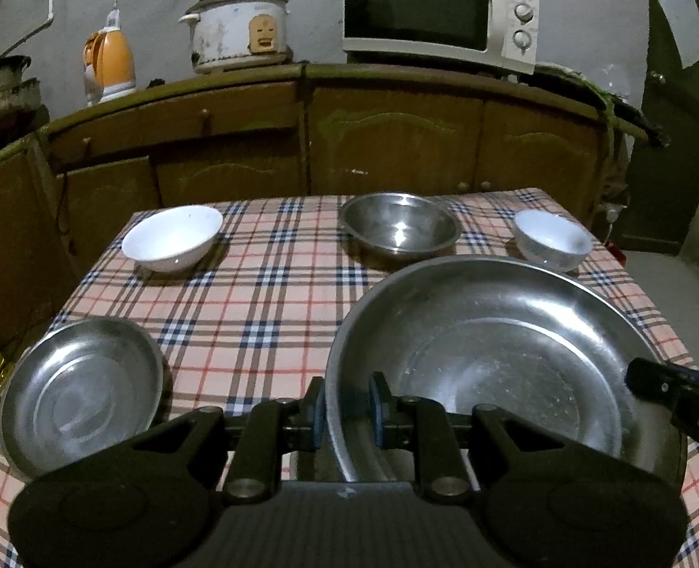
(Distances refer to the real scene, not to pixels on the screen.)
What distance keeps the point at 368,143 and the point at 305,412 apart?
67.2cm

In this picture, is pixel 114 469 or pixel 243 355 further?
pixel 243 355

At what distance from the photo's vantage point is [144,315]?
0.361m

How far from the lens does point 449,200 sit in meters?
0.617

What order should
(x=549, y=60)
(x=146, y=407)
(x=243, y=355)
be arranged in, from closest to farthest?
1. (x=146, y=407)
2. (x=243, y=355)
3. (x=549, y=60)

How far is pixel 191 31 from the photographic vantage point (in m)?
0.657

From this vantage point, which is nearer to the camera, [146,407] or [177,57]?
[146,407]

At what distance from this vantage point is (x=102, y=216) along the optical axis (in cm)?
75.3

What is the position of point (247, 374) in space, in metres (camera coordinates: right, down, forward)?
(-0.095, 0.084, 0.306)

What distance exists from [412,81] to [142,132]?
23.35 inches

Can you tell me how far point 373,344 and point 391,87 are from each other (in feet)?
2.006

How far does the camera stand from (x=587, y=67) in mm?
864

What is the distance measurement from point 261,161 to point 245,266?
1.209 feet

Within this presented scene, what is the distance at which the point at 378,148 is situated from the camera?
2.270 feet

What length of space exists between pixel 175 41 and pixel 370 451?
4.360ft

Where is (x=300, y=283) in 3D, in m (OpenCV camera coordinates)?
(-0.058, -0.001, 0.413)

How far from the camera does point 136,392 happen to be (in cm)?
27.3

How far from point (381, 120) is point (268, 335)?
1.699 ft

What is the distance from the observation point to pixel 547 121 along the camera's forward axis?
625 mm

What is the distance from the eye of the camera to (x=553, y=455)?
62 mm

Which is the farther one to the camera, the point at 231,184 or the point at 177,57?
the point at 177,57

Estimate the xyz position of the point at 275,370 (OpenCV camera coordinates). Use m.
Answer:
(-0.069, 0.080, 0.310)

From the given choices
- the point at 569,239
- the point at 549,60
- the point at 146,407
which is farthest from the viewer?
the point at 549,60
